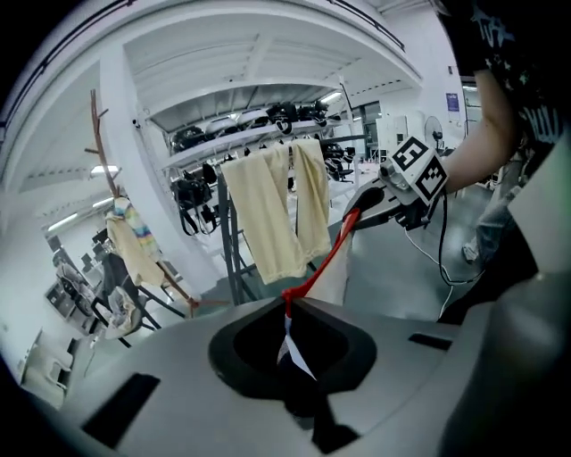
**Give the 3D distance separating the rack @ (x=233, y=260) and point (x=394, y=154). Report lengths in millimeters.**
500

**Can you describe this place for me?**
This is a bright, white indoor workspace seen through a fisheye lens, with a pale garment or cloth hanging in the middle and shelves of dark equipment behind it. On the right, a person's arm is near a white device with black-and-white square markers, and on the left a wooden stand has clothing hung on it.

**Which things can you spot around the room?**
Cream cloth, wooden coat stand, shelves of dark gear, marker cube, cables, a fan, a person's arm

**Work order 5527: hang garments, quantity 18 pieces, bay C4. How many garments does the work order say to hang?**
The work order says to hang 18 pieces.

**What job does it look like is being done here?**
It looks like cream-coloured clothing or cloth is being handled at a hanging rack with a gripper.

**Need depth of the rack @ (x=233, y=260) from the camera. Report lengths in millimeters.**
436

